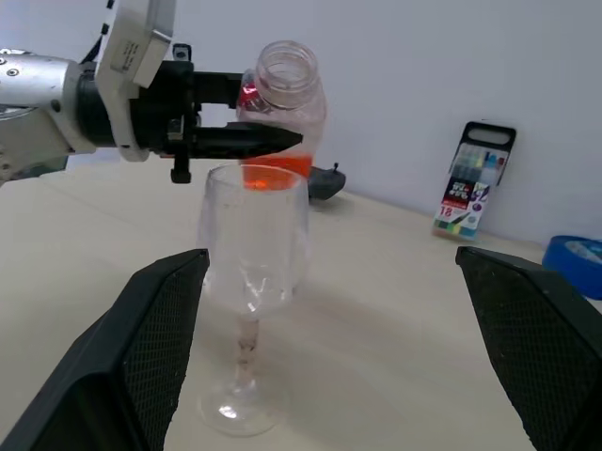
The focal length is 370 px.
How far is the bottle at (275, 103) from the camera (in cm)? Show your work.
True span ≈ 6.3 cm
Opposite edges: (239, 96), (325, 114)
Span in pixels = √((325 - 239)² + (114 - 96)²) = 88 px
Depth = focal length × true span / span in pixels = 370 × 6.3 / 88 = 26.5 cm
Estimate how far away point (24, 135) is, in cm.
23.2
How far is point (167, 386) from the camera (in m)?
0.073
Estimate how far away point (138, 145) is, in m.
0.251
